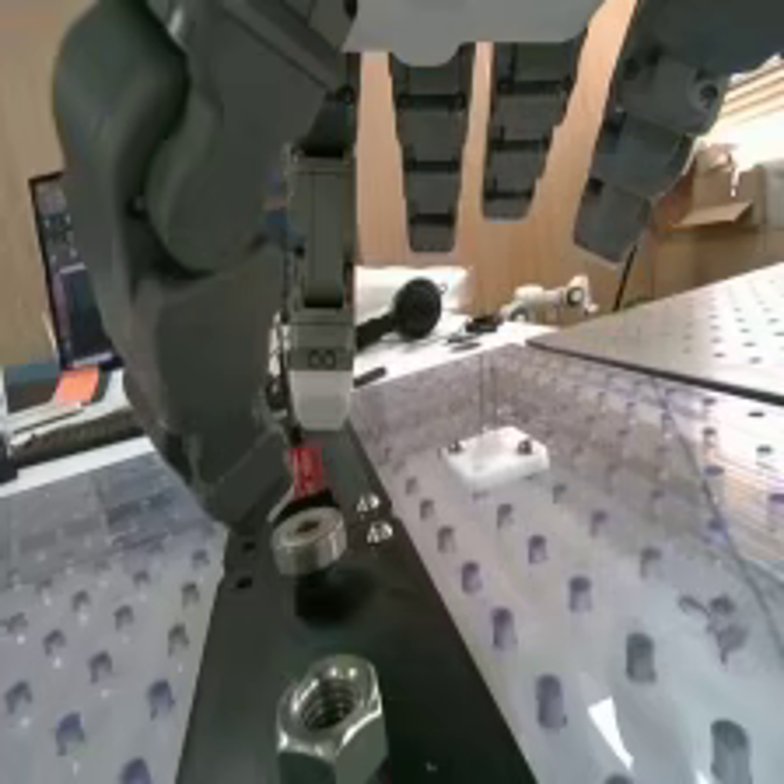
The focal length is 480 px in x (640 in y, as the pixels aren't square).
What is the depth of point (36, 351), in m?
2.36
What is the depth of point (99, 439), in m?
0.80
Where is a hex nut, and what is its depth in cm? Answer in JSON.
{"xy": [334, 740], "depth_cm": 7.8}
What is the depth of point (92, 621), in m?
0.18
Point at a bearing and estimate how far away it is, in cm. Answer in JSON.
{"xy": [309, 547], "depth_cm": 14.2}
